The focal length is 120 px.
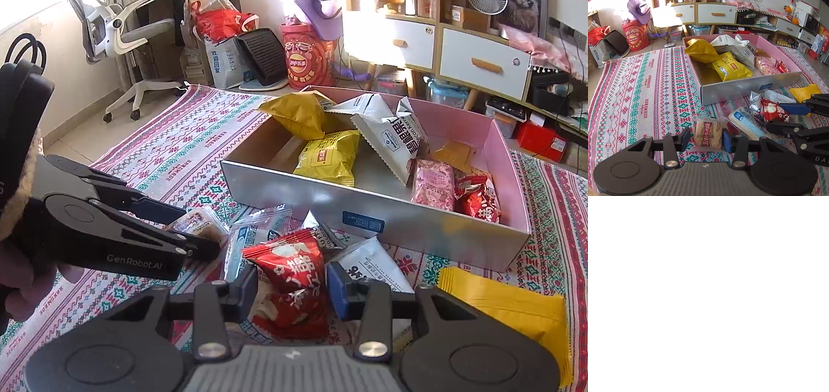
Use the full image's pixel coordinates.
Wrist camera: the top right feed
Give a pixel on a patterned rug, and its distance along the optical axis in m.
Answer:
(640, 91), 0.203 m

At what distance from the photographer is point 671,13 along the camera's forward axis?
2.534 ft

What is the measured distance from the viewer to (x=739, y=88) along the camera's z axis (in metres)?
0.18

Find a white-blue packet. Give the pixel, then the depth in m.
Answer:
(748, 126), 0.148 m

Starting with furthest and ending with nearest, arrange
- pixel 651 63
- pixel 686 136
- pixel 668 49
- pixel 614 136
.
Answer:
1. pixel 668 49
2. pixel 651 63
3. pixel 614 136
4. pixel 686 136

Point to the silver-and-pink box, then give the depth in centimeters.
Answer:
[748,86], 18.3 centimeters

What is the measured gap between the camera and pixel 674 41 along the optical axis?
1033mm

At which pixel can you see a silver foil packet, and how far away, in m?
[755, 100], 0.177 m

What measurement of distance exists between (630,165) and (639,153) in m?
0.01

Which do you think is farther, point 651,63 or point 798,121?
point 651,63

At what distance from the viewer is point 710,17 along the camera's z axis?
883mm

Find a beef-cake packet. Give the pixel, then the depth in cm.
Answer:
(708, 134), 13.4 cm

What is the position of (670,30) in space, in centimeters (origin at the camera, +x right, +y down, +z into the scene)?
(-36.3, -66.6, 94.1)

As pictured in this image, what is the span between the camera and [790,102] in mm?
176

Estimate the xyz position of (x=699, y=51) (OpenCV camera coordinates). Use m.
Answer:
(-0.017, -0.087, 0.203)

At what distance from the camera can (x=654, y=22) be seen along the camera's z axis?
795 mm

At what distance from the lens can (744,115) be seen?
0.16 metres

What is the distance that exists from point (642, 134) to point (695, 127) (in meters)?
0.09

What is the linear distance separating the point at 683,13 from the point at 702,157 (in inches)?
42.87

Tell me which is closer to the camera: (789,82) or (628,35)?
(789,82)

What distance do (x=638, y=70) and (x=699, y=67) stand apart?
157 mm

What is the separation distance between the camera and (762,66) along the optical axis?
0.770ft
